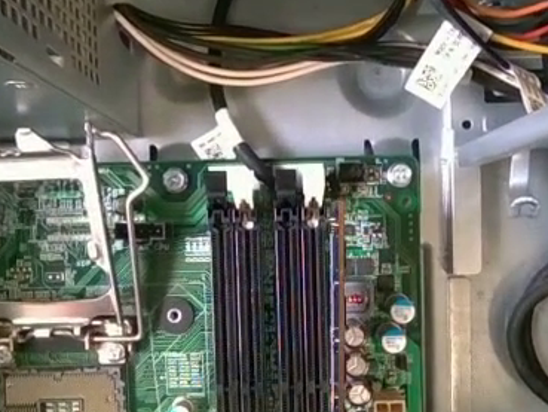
How distant is the surface at x=58, y=133 from the surface at x=14, y=216?
Answer: approximately 3.6 cm
How far away from the viewer does the surface at x=58, y=133 sit?
Answer: approximately 17.5 cm
Say the depth of the surface at x=527, y=29.
Answer: approximately 16.8 cm
how far the surface at x=324, y=112 from the surface at x=443, y=265
Answer: approximately 6.6 cm
What's the distance to the surface at x=266, y=164 from the camera position?
Answer: approximately 19.2 cm
